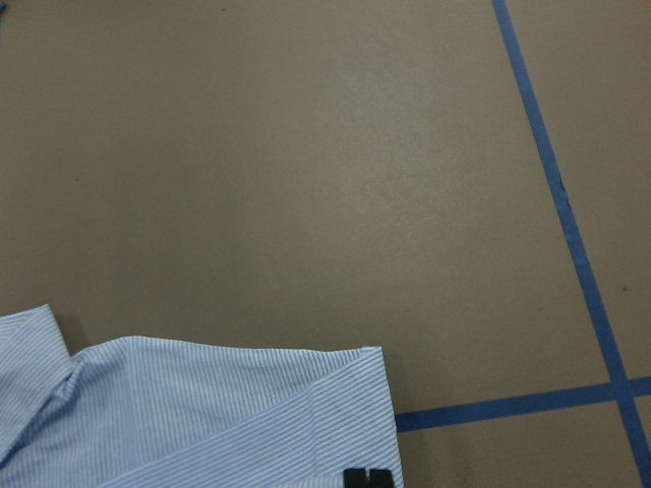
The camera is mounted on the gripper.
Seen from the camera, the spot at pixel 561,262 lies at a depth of twelve inches.
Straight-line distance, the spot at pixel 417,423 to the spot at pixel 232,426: four inches.
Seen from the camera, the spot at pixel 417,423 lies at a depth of ten inches.
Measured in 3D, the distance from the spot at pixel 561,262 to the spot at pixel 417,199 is four inches.
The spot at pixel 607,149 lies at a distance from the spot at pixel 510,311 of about five inches.
